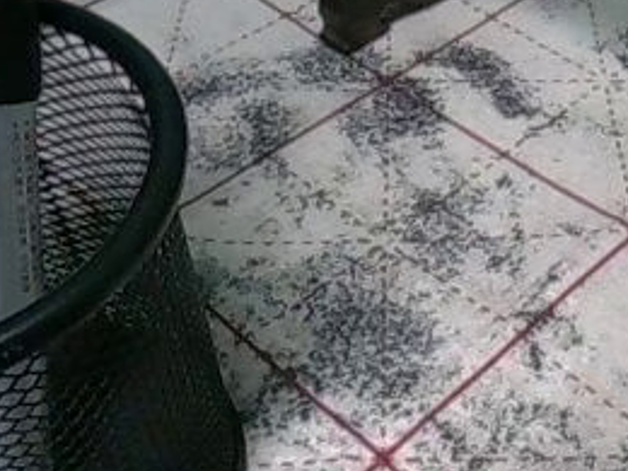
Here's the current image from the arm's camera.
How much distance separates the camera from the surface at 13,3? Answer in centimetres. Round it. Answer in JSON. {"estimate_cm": 16}
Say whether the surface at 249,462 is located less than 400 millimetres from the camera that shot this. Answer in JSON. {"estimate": true}
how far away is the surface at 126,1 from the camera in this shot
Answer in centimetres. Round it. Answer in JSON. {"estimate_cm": 35}
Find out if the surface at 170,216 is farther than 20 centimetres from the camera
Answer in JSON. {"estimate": false}
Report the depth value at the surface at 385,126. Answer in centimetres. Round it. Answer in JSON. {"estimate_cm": 29}
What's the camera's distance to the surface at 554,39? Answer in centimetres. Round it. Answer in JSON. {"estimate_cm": 32}
